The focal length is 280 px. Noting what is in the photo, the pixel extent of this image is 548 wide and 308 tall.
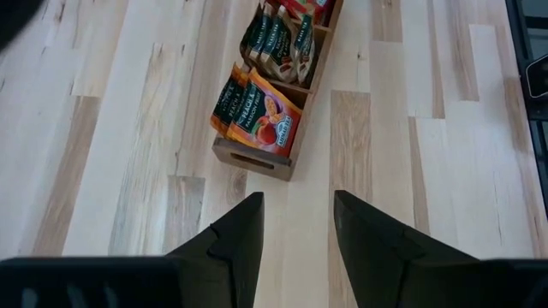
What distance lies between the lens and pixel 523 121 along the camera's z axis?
0.320 meters

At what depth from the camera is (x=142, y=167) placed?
0.296 meters

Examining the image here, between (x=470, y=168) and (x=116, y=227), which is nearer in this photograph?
(x=116, y=227)

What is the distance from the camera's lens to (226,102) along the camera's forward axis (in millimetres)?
249

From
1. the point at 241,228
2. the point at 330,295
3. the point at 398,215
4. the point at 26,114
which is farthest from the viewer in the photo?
the point at 26,114

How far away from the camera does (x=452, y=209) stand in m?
0.291

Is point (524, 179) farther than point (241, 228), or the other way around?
point (524, 179)

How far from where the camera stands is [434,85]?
331 mm

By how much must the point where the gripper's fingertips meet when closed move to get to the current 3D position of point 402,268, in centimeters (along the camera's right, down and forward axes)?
(1.7, 0.5, -5.0)

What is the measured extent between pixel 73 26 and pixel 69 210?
22.8 cm

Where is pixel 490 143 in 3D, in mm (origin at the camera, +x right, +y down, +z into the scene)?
(243, -15, 312)

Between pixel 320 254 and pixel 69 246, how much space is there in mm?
249

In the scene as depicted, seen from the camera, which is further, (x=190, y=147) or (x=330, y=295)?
(x=190, y=147)

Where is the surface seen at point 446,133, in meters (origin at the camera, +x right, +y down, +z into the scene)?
(0.194, -0.026, 0.314)

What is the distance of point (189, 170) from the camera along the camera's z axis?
0.296 m

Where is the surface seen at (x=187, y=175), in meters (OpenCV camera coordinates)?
(-0.093, 0.020, 0.294)

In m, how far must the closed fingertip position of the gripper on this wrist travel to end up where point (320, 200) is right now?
0.186

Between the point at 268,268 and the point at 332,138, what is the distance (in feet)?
0.501

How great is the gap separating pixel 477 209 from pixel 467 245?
0.041 meters

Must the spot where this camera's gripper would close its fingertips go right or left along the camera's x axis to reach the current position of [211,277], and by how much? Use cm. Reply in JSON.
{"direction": "left", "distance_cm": 2.1}

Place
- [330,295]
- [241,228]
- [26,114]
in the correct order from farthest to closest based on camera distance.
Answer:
[26,114] > [330,295] > [241,228]

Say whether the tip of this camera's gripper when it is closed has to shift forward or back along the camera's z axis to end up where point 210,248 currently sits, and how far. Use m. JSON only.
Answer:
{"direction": "back", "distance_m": 0.046}

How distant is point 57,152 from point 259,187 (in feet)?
0.728

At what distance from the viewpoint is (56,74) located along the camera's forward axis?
32.3 centimetres

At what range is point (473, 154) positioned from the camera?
0.308 m

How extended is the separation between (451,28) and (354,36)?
0.420 feet

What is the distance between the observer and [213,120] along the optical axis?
0.800ft
